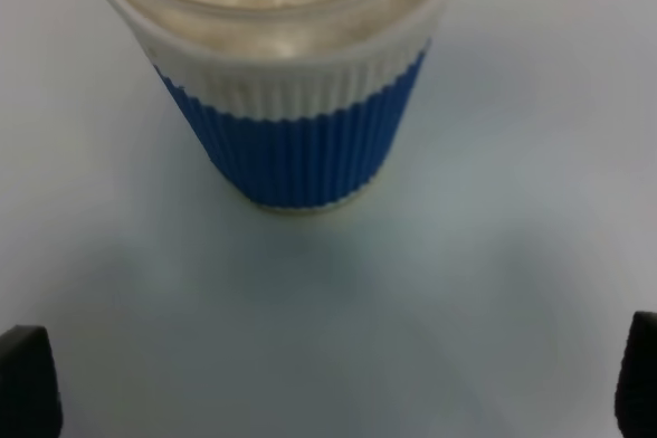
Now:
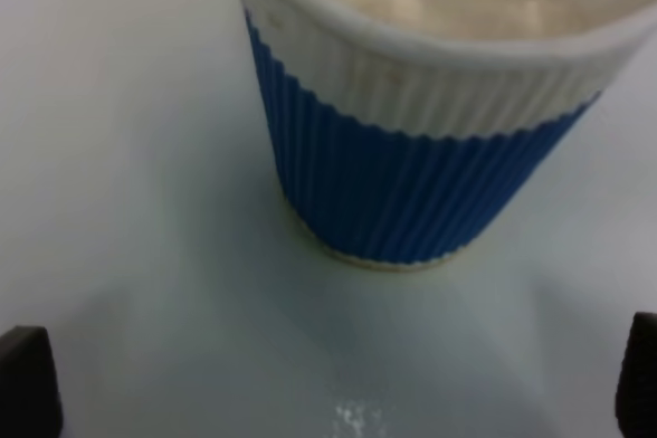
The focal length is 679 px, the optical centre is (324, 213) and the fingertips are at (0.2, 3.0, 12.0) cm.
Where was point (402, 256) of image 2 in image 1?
[313, 201]
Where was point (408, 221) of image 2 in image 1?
[303, 177]
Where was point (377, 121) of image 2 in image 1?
[246, 114]
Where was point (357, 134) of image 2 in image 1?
[235, 125]
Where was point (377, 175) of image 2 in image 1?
[263, 149]
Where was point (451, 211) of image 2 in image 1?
[333, 163]
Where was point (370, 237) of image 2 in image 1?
[279, 192]
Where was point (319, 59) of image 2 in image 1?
[191, 77]
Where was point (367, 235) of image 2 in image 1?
[276, 191]
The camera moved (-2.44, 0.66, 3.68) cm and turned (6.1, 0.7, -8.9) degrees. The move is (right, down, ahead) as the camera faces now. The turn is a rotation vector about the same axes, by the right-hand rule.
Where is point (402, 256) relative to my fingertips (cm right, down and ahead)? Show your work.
Match in image 1: (313, 201)
Lens distortion: small
With the camera's turn undone = (313, 201) rotated by (-6.1, -0.7, 8.9) degrees = (301, 271)
Disparity in x = 301 - 402 = -101 px
Pixels from centre = 301 - 324 = -23 px
Depth = (focal length · move right - pixels from centre · move ahead) / disparity = (679 · (-2.44) - (-23) · 3.68) / (-101) = (-1656.76 - (-84.64)) / (-101) = -1572.12 / (-101) = 15.6 cm
Right of the camera = (x - centre x) · depth / focal length = (402 - 324) · 15.6 / 679 = 1.8 cm
Down from the camera = (y - centre y) · depth / focal length = (256 - 213) · 15.6 / 679 = 1.0 cm
Offset = (right, down, depth) - fingertips = (1.8, 1.0, 15.6) - (0.2, 3.0, 12.0) = (1.6, -2.0, 3.6) cm
If I closed now, would that point be between the fingertips? no
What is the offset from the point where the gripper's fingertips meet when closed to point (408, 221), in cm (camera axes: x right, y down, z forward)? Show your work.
Match in image 1: (303, 177)
Lens distortion: small
With the camera's turn undone = (303, 177) rotated by (-6.1, -0.7, 8.9) degrees = (295, 246)
Disparity in x = 295 - 408 = -113 px
Pixels from centre = 295 - 324 = -29 px
Depth = (focal length · move right - pixels from centre · move ahead) / disparity = (679 · (-2.44) - (-29) · 3.68) / (-113) = (-1656.76 - (-106.72)) / (-113) = -1550.04 / (-113) = 13.7 cm
Right of the camera = (x - centre x) · depth / focal length = (408 - 324) · 13.7 / 679 = 1.7 cm
Down from the camera = (y - centre y) · depth / focal length = (221 - 213) · 13.7 / 679 = 0.2 cm
Offset = (right, down, depth) - fingertips = (1.7, 0.2, 13.7) - (0.2, 3.0, 12.0) = (1.5, -2.8, 1.7) cm
If I closed now, would that point be between the fingertips? no
